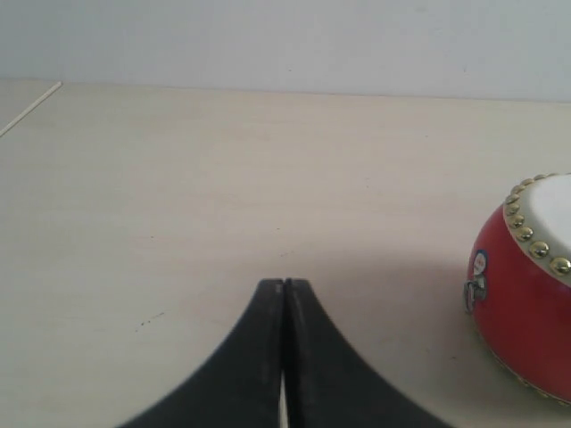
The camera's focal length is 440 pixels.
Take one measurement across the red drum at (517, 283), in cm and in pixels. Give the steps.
Physical size ~ 12.1 cm
Edges: (517, 185), (517, 376)
Apparent size = 376 - 185 = 191 px
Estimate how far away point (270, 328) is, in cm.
8.9
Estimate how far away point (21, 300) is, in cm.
33.3
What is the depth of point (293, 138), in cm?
54.9
